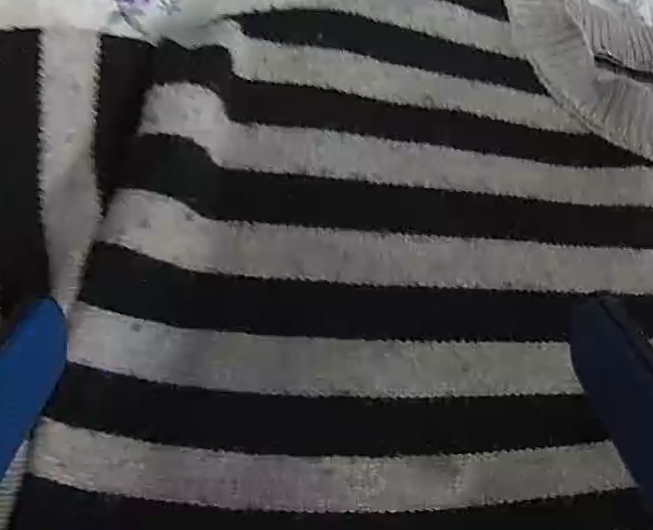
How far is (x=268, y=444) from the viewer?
0.422 ft

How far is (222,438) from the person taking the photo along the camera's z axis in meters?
0.13

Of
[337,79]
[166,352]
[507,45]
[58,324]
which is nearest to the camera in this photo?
[58,324]

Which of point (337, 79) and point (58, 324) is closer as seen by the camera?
point (58, 324)

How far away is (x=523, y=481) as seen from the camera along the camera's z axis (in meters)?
0.13

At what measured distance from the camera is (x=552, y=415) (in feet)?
0.47

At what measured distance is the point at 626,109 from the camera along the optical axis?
0.608ft

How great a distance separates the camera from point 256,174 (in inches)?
5.98

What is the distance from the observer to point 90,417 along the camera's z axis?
0.12 meters

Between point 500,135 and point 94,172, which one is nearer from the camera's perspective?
point 94,172

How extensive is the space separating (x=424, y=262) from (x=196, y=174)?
0.06 m

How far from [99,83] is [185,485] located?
9.2 cm

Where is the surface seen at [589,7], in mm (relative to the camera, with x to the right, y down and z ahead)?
(107, -98, 212)

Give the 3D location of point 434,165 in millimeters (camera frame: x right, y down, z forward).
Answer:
(29, -27, 163)

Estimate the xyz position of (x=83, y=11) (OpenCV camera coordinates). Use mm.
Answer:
(-72, -71, 157)

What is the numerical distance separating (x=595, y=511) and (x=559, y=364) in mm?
40

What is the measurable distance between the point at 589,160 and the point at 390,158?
0.216 ft

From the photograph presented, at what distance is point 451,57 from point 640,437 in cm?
13.3

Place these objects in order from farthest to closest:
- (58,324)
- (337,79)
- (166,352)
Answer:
1. (337,79)
2. (166,352)
3. (58,324)

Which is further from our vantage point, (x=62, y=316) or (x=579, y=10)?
(x=579, y=10)

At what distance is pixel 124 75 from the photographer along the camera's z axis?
0.14m

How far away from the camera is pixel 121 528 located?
11.2cm

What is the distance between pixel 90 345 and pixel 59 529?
0.04 metres
